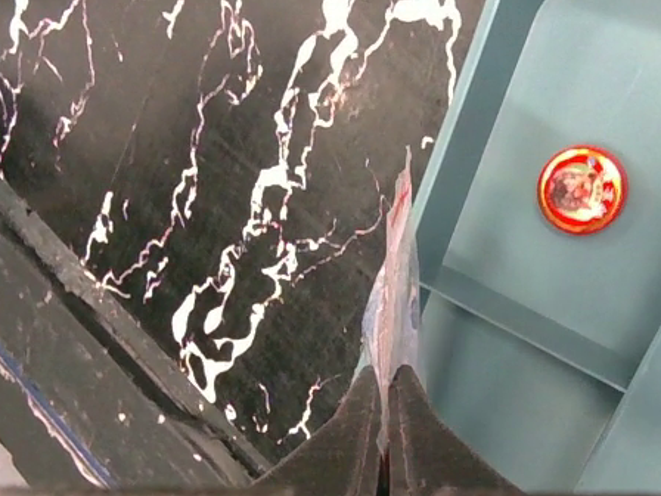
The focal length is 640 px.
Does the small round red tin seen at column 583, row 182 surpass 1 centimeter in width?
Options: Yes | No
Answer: Yes
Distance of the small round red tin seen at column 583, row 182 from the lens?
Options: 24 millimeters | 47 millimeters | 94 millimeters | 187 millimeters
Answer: 187 millimeters
